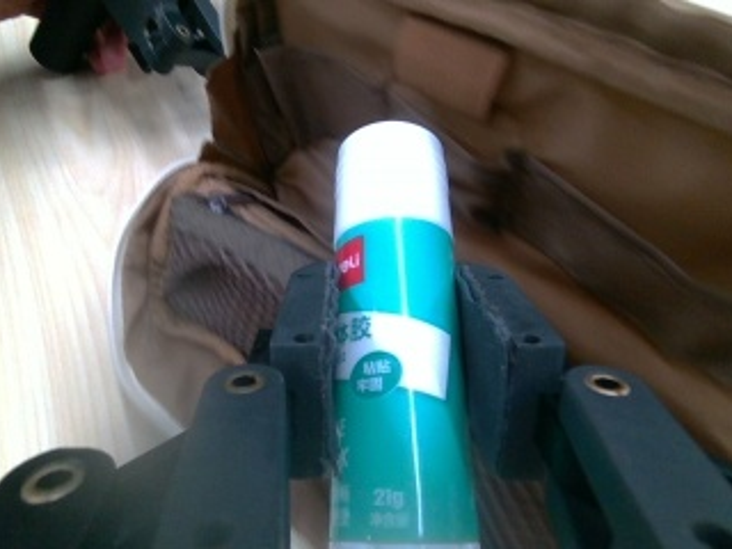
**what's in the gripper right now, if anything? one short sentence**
The gripper is holding a green and white glue stick.

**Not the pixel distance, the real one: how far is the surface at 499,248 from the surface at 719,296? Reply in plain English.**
distance from the surface at 499,248 to the surface at 719,296 is roughly 6.5 cm

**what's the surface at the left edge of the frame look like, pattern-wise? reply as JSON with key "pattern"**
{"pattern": "light wood grain"}

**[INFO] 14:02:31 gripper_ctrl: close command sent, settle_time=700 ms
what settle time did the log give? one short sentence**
The logged settle time is 700 ms.

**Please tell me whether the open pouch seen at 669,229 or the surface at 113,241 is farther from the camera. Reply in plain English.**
Comparing the surface at 113,241 and the open pouch seen at 669,229, the more distant object is the surface at 113,241.

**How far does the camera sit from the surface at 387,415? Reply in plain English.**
The distance between the lens and the surface at 387,415 is 8.4 cm.

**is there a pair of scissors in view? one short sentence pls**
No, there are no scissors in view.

